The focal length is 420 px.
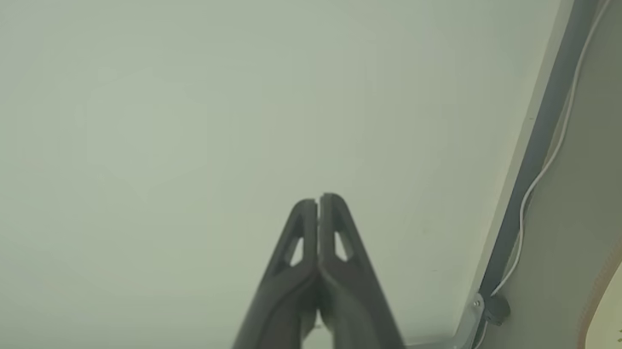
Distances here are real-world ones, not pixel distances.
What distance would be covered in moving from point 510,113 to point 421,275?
416 mm

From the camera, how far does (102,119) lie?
71.7 centimetres

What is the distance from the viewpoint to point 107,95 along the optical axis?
2.283 ft

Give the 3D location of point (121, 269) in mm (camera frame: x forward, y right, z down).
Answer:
(890, -405, 200)

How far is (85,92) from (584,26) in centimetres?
84.6

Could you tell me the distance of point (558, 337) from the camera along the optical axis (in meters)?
0.79

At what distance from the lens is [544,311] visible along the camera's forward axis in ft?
2.74

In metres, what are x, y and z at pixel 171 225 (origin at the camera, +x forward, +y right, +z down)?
(0.843, -0.283, 0.100)

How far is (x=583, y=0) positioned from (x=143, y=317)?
107.6cm

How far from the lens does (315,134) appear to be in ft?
2.52

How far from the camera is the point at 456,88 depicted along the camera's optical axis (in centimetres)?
74.9

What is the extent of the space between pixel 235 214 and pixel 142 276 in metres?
0.26

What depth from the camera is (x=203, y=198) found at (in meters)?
0.82

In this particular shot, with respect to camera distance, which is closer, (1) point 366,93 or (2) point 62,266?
(1) point 366,93

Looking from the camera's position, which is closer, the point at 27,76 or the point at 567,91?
the point at 27,76

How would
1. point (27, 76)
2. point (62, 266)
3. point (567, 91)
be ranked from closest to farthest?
point (27, 76) < point (567, 91) < point (62, 266)

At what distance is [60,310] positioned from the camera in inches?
36.80

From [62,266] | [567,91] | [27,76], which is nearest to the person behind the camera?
[27,76]

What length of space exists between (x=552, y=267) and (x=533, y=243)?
0.233 feet

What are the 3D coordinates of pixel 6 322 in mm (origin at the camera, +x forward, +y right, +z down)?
(943, -695, 336)

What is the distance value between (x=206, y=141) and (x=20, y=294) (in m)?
0.56

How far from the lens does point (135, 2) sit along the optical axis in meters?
0.63

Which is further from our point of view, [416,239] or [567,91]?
[416,239]
